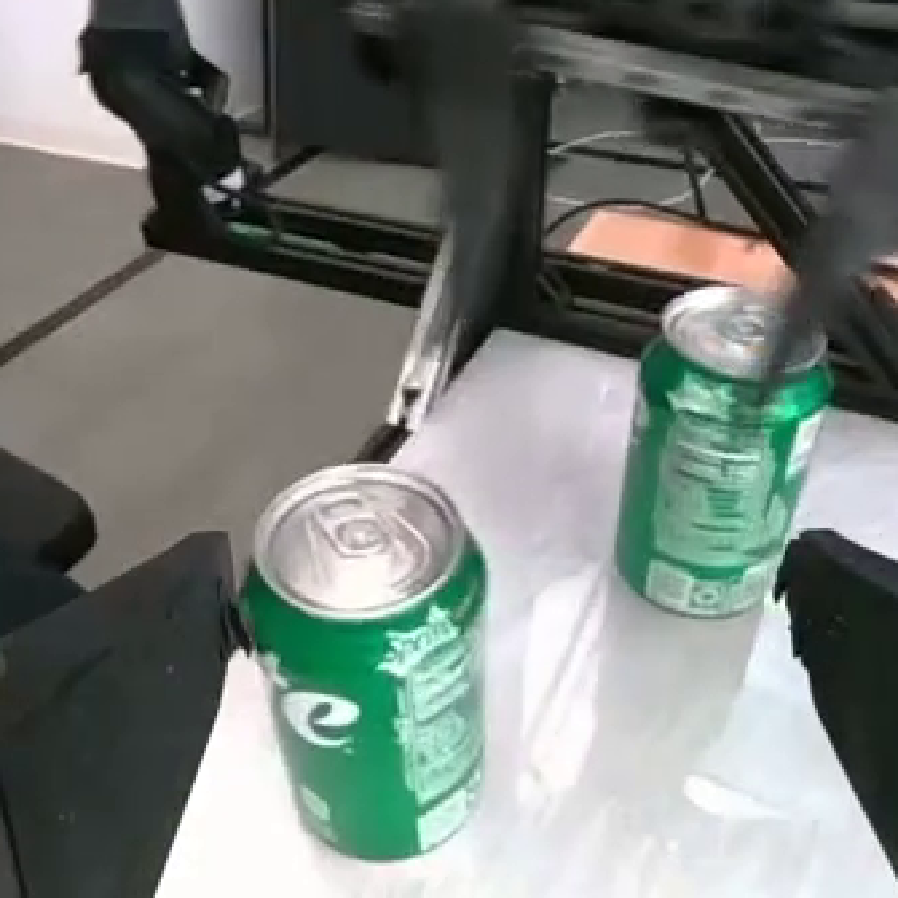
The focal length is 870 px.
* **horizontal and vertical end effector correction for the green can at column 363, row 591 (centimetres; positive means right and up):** [-2.9, -6.1]
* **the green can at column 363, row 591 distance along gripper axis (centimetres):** 9.2
